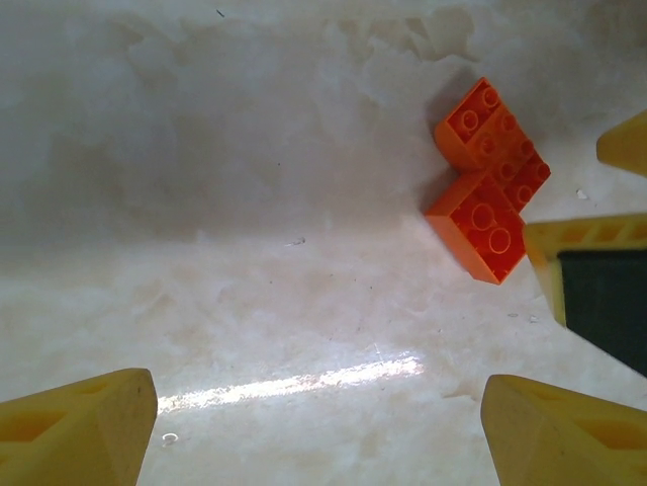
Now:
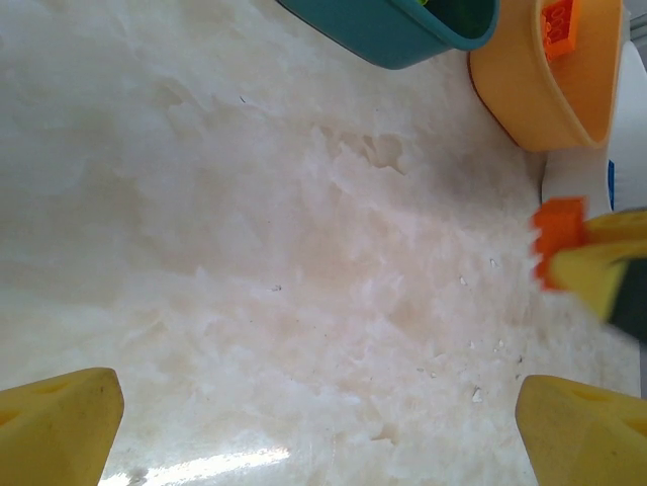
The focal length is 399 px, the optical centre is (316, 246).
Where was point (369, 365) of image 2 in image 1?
[435, 315]
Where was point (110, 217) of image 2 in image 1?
[88, 193]
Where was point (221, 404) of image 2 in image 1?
[249, 371]
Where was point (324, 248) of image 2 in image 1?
[359, 184]
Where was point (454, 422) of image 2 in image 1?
[566, 373]
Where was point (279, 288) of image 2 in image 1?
[302, 240]
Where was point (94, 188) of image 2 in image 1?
[64, 165]
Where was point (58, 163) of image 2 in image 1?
[20, 145]
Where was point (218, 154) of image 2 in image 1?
[200, 93]
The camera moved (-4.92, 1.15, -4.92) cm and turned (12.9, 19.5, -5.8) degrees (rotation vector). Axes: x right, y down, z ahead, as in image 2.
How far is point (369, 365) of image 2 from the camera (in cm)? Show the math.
Same point in image 1: (435, 315)
Lens distortion: small
Without the rotation = (435, 315) rotated by (-12.9, -19.5, 5.8) degrees = (286, 414)
Shift in x = 286 - 369 = -83 px
Pixels from centre = 286 - 316 = -30 px
Depth = (focal length * move right - pixels from centre * move ahead) / shift = (399 * (-4.92) - (-30) * (-4.92)) / (-83) = (-1963.08 - 147.6) / (-83) = -2110.68 / (-83) = 25.4 cm
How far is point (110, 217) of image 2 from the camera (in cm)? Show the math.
Same point in image 1: (88, 193)
Lens distortion: small
Without the rotation = (88, 193) rotated by (-12.9, -19.5, 5.8) degrees = (-136, 243)
Shift in x = -136 - 110 = -246 px
Pixels from centre = -136 - 316 = -452 px
Depth = (focal length * move right - pixels from centre * move ahead) / shift = (399 * (-4.92) - (-452) * (-4.92)) / (-246) = (-1963.08 - 2223.84) / (-246) = -4186.92 / (-246) = 17.0 cm
